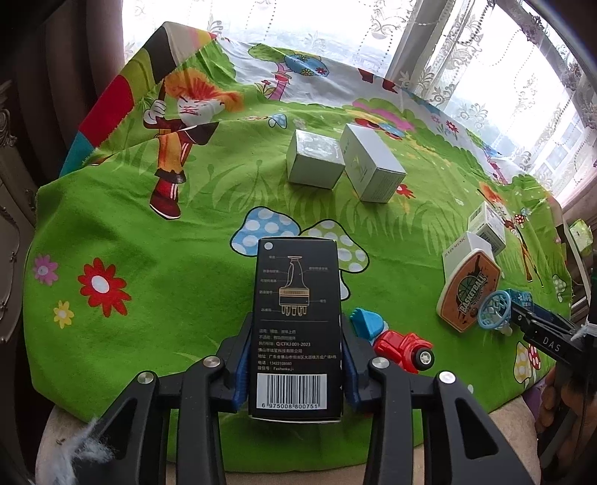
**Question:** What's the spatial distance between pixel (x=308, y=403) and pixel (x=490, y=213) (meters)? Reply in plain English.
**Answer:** roughly 0.291 m

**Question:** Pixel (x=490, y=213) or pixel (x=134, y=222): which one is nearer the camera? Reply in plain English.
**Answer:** Pixel (x=134, y=222) is closer.

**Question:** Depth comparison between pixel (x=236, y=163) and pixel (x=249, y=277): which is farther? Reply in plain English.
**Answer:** Pixel (x=236, y=163), by depth.

